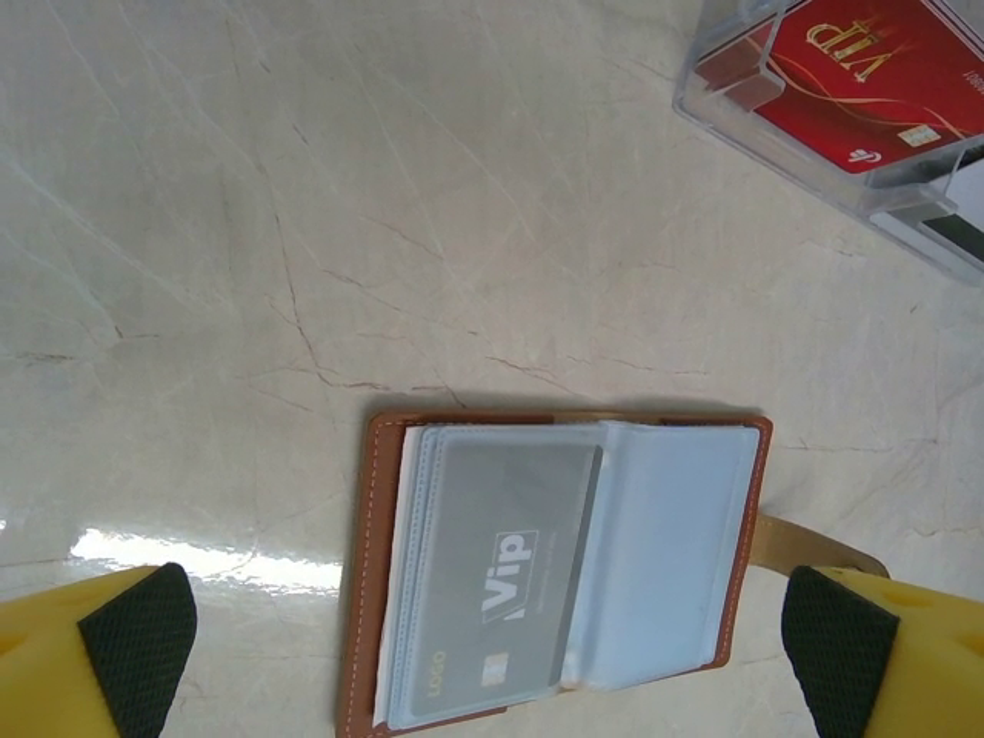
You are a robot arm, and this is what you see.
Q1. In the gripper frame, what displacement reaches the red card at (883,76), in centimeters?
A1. Measured from the fingertips in the gripper frame, the red card at (883,76) lies 11 centimeters right, 7 centimeters up and 12 centimeters forward.

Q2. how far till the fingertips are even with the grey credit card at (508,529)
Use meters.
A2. Projected onto the approach axis, the distance from the fingertips to the grey credit card at (508,529) comes to 0.07 meters.

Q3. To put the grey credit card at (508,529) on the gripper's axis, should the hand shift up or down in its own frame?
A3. In the gripper's own frame, pointing straight at the grey credit card at (508,529) requires the gripper to move down.

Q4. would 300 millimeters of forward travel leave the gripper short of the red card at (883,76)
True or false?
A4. False

